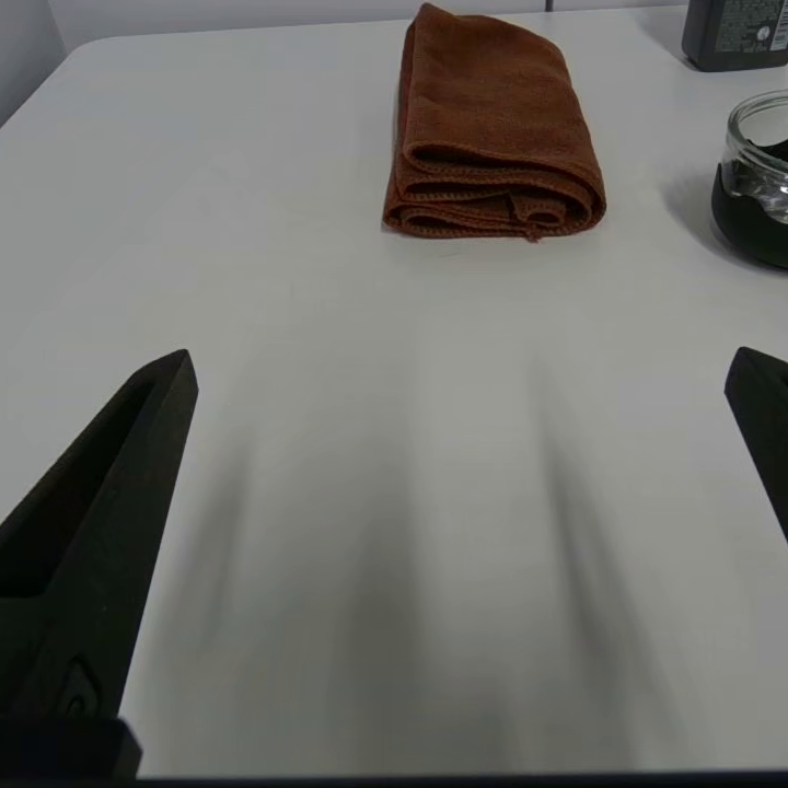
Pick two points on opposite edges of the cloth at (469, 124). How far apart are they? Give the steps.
Physical size ≈ 9.3 cm
Opposite edges: (398, 116), (590, 139)
Size in the image = √((590 - 398)² + (139 - 116)²) = 193 px
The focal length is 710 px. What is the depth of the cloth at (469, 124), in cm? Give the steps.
Depth = focal length · physical size / size in the image = 710 · 9.3 / 193 = 34.2 cm
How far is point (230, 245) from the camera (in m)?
0.331
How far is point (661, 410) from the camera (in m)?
0.243
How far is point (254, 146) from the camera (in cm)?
40.9
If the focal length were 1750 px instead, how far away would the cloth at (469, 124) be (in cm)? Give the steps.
Depth = focal length · physical size / size in the image = 1750 · 9.3 / 193 = 84.3 cm
